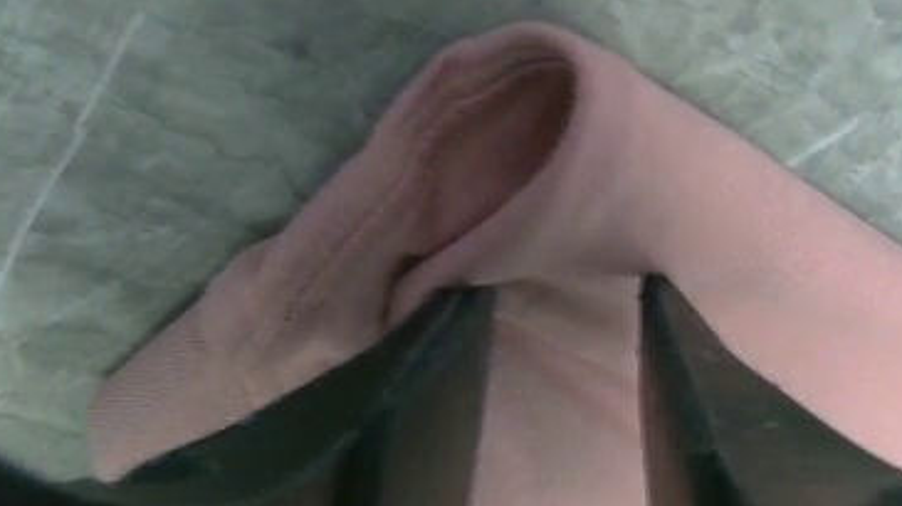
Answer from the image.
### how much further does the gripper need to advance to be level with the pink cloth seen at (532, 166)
0.9 centimetres.

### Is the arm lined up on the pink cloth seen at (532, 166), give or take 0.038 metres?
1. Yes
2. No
1. Yes

